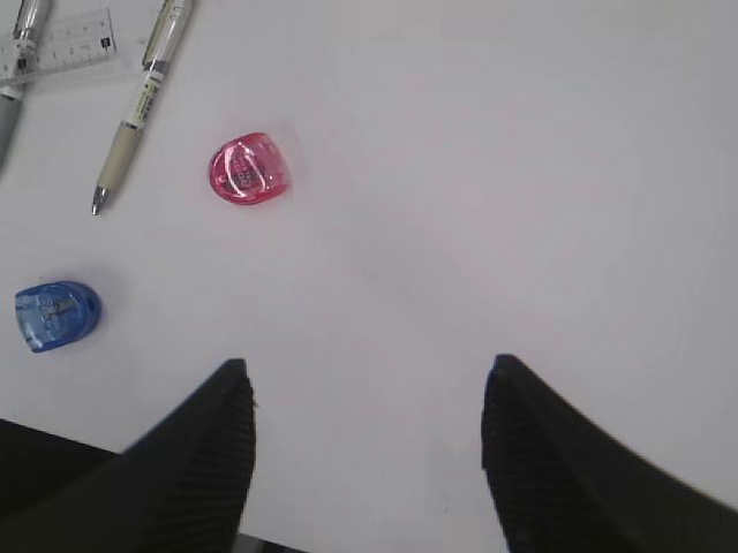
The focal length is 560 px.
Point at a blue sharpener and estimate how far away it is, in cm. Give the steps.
Pixel: (58, 313)
Endpoints: (49, 283), (68, 342)
Apparent size = √((68 − 49)² + (342 − 283)²) = 62 px
Real size ≈ 3.4 cm
Distance = focal length × real size ÷ apparent size = 560 × 3.4 ÷ 62 = 30.7 cm
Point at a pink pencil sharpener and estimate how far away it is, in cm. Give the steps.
Pixel: (249, 173)
Endpoints: (211, 185), (281, 157)
Apparent size = √((281 − 211)² + (185 − 157)²) = 75 px
Real size ≈ 4.2 cm
Distance = focal length × real size ÷ apparent size = 560 × 4.2 ÷ 75 = 31.4 cm
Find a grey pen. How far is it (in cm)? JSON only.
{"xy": [21, 33], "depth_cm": 31.9}
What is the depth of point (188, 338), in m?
0.332
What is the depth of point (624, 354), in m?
0.337
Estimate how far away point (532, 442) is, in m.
0.091
